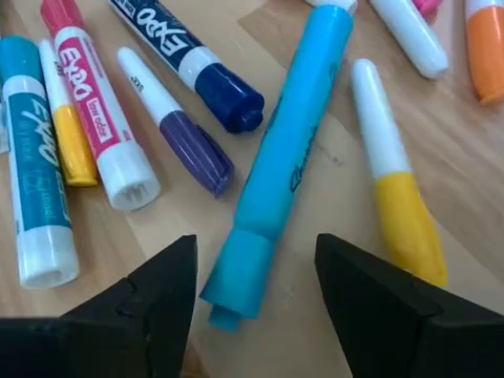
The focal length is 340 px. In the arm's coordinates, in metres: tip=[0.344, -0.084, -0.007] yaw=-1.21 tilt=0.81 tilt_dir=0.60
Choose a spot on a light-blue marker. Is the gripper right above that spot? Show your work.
Light-blue marker: pixel (285, 158)
Where the gripper would land: (260, 251)
Error right in the image ≈ 0.010 m
Error up in the image ≈ 0.027 m
Image right, in the arm's axes = (cos(yaw), sin(yaw)) = (cos(-1.21), sin(-1.21)) = (0.353, -0.936)
Image up, in the arm's axes = (-sin(yaw), cos(yaw)) = (0.936, 0.353)
Move = error right * image right + error up * image up = 0.010 * (0.353, -0.936) + 0.027 * (0.936, 0.353) = (0.029, 0.000) m
Target = tip + move = (0.344, -0.084) + (0.029, 0.000) = (0.373, -0.084) m
Distance to move = sqrt(0.029^2 + 0.000^2) = 0.029 m
Lined up (within 0.02 m)? 0.029 >= 0.02, so no
